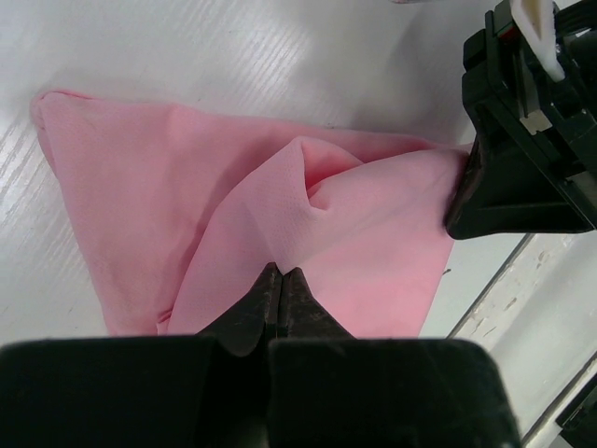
Query: Which one's nearer, the point at 354,302 or the point at 485,32?
Result: The point at 485,32.
Query: is the point at 76,168 closer than 11 centimeters to the camera
Result: No.
Query: Please verify whether the lens is less than 8 centimeters from the point at 336,261.
Result: No.
Query: Looking at this photo, what's the depth of the point at 285,137, in centimeters?
Result: Approx. 18.5 centimeters.
